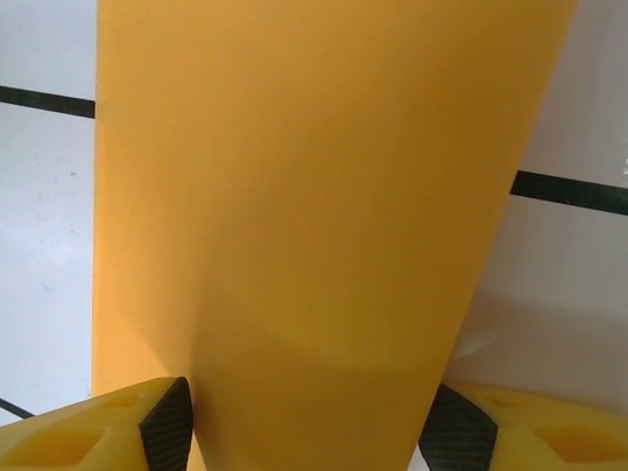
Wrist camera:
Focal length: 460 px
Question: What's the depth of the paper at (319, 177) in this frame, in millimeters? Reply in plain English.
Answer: Relative to the camera, the paper at (319, 177) sits at a depth of 73 millimeters.

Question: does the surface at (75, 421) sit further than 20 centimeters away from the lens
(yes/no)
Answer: no

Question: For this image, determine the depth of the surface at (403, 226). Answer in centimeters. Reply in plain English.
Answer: The estimated depth of the surface at (403, 226) from the camera is 7.0 centimeters.

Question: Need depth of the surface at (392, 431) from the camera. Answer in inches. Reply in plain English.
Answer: The surface at (392, 431) has a depth from the camera of 3.3 inches.

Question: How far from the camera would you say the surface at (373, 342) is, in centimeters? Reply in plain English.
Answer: The distance from the camera to the surface at (373, 342) is 7.7 centimeters.

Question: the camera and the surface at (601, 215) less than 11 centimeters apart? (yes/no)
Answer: yes

